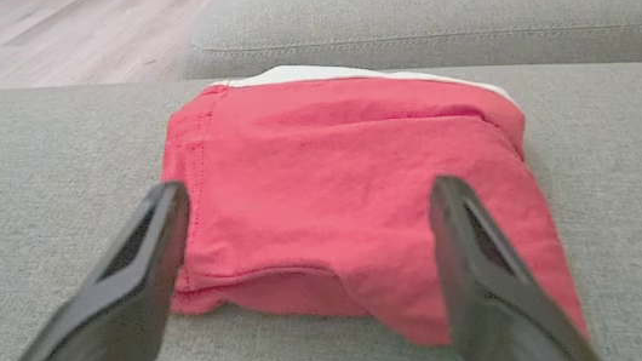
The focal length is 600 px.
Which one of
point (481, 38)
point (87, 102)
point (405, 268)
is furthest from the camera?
point (481, 38)

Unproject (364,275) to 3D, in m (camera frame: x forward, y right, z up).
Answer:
(0.185, 0.013, -0.029)

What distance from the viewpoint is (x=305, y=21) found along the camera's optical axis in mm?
622

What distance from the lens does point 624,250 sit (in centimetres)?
24.2

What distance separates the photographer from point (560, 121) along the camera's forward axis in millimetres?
334

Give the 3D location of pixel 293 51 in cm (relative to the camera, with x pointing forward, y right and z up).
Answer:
(60.8, -2.8, 13.3)

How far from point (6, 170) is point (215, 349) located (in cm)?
20.2

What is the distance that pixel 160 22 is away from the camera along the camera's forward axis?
1.783 meters

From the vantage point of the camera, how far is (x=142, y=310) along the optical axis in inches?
3.26

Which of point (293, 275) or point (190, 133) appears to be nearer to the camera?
point (293, 275)

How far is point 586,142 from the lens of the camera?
1.024 feet

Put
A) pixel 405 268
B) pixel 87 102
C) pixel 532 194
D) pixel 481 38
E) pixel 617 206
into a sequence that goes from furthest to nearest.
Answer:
pixel 481 38, pixel 87 102, pixel 617 206, pixel 532 194, pixel 405 268

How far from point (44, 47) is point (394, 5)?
1.410m

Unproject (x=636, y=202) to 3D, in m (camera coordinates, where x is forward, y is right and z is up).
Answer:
(0.267, 0.139, -0.010)

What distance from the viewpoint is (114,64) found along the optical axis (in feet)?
4.993

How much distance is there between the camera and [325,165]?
9.22 inches

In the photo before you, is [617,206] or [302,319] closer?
[302,319]

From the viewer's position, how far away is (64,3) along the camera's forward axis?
2094mm

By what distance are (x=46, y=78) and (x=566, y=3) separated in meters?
1.315

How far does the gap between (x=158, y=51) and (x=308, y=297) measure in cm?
147.7

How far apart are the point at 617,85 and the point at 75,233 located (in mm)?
326

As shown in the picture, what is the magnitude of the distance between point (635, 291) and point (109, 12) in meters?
1.981

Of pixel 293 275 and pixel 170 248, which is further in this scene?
pixel 293 275
